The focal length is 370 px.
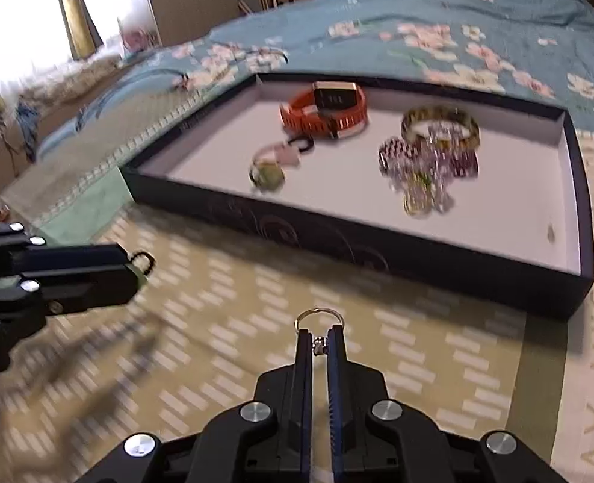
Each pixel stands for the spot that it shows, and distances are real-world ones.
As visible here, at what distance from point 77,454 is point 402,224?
209 millimetres

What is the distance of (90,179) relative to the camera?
0.317 m

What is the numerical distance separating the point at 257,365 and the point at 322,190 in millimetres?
123

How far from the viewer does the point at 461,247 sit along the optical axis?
0.470 feet

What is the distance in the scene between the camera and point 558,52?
69.7 centimetres

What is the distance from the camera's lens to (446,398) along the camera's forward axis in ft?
0.421

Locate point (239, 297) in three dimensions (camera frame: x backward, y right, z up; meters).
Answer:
(-0.185, -0.029, -0.028)

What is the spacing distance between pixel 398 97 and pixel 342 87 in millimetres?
49

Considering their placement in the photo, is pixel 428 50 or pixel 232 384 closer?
pixel 232 384

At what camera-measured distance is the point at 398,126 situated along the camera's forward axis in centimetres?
28.2

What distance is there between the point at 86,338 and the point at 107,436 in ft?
0.209

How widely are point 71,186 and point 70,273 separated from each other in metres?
0.231

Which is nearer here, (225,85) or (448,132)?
(448,132)

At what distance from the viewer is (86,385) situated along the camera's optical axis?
157 millimetres

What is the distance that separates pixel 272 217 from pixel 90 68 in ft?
7.570

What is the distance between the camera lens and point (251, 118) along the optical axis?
0.336 meters

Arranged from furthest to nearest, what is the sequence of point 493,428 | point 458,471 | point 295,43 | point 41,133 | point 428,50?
point 41,133, point 295,43, point 428,50, point 493,428, point 458,471

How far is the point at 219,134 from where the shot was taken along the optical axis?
0.324m

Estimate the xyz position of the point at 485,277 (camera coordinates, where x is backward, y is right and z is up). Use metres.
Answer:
(-0.147, 0.083, -0.015)

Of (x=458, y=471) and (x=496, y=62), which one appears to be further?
(x=496, y=62)

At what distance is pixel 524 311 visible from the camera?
14.7 cm

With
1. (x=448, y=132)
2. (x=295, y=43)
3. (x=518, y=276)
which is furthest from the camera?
(x=295, y=43)

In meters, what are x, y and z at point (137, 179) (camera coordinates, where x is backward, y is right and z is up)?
(-0.243, -0.113, 0.044)
